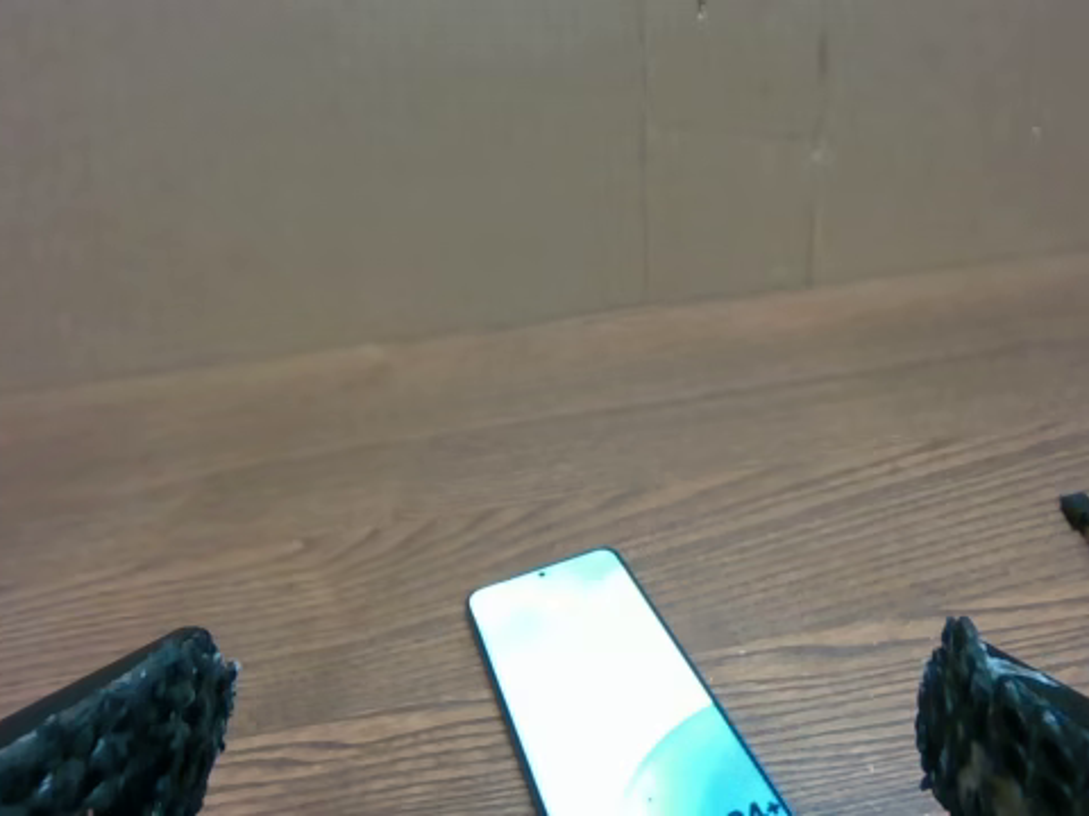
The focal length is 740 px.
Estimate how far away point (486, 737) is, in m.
0.281
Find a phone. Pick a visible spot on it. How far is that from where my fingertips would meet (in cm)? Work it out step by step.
Where the fingertips would meet: pixel (577, 669), depth ≈ 9.5 cm
Phone: pixel (625, 737), depth ≈ 26.7 cm
Ahead = object depth − fingertip depth = 26.7 − 9.5 = 17.2 cm
Right of the fingertips ≈ 1.5 cm
Down from the fingertips ≈ 8.6 cm
Straight-line distance = √(ahead² + right² + down²) = √(17.2² + 1.5² + 8.6²) = 19.3 cm
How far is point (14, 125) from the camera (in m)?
0.505
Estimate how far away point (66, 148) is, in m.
0.516
